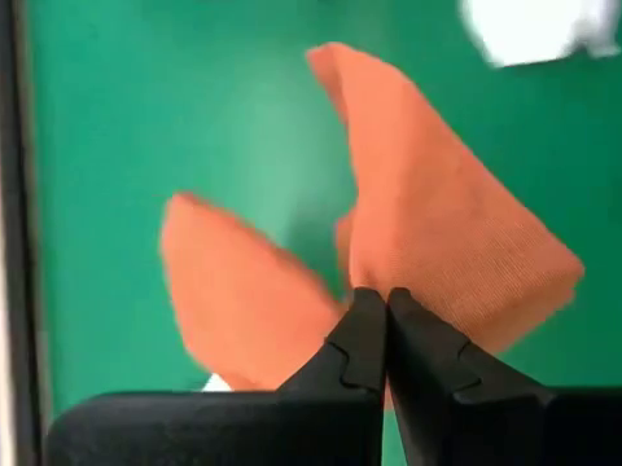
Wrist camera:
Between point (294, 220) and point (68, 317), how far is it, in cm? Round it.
27 centimeters
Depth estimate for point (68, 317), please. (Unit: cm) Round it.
46 centimeters
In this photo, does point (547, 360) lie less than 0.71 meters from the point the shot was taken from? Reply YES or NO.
YES
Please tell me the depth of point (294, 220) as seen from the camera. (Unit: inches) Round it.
16 inches
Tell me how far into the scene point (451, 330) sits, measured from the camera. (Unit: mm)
77 millimeters
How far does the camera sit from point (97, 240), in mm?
463 millimeters
